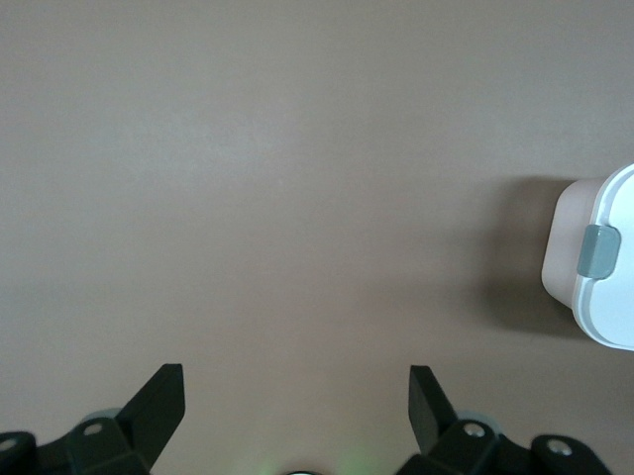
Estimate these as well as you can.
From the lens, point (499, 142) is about 23 inches away.
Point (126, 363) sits 26 inches from the camera.
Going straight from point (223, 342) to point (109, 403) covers 10 inches.
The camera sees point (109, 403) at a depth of 27 inches.
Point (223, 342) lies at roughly 26 inches from the camera.
